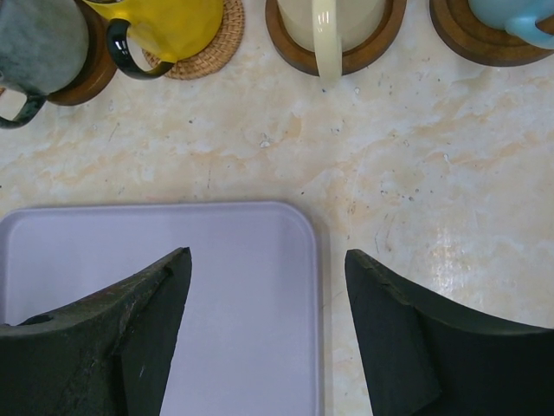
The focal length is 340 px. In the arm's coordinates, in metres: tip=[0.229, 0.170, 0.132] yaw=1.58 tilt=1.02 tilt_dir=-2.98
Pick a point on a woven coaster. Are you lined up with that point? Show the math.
Woven coaster: pixel (209, 61)
Spot straight below the gripper: (306, 255)
Offset right in the picture: about -0.081 m
Offset up in the picture: about 0.164 m
Picture right, in the arm's axes = (cos(yaw), sin(yaw)) = (cos(1.58), sin(1.58)) = (-0.009, 1.000)
Picture up, in the arm's axes = (-sin(yaw), cos(yaw)) = (-1.000, -0.009)
Move = offset right * picture right + offset up * picture up = -0.081 * (-0.009, 1.000) + 0.164 * (-1.000, -0.009) = (-0.163, -0.082) m
Goal = tip + move = (0.229, 0.170) + (-0.163, -0.082) = (0.066, 0.088) m
Length of the move = sqrt((-0.163)^2 + (-0.082)^2) = 0.182 m
Lined up (within 0.02 m)? 0.182 >= 0.02, so no
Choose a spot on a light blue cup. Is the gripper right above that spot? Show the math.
Light blue cup: pixel (514, 16)
Spot straight below the gripper: (306, 255)
Offset right in the picture: about 0.139 m
Offset up in the picture: about 0.151 m
Picture right, in the arm's axes = (cos(yaw), sin(yaw)) = (cos(1.58), sin(1.58)) = (-0.009, 1.000)
Picture up, in the arm's axes = (-sin(yaw), cos(yaw)) = (-1.000, -0.009)
Move = offset right * picture right + offset up * picture up = 0.139 * (-0.009, 1.000) + 0.151 * (-1.000, -0.009) = (-0.152, 0.138) m
Goal = tip + move = (0.229, 0.170) + (-0.152, 0.138) = (0.077, 0.308) m
Length of the move = sqrt((-0.152)^2 + 0.138^2) = 0.205 m
Lined up (within 0.02 m)? 0.205 >= 0.02, so no
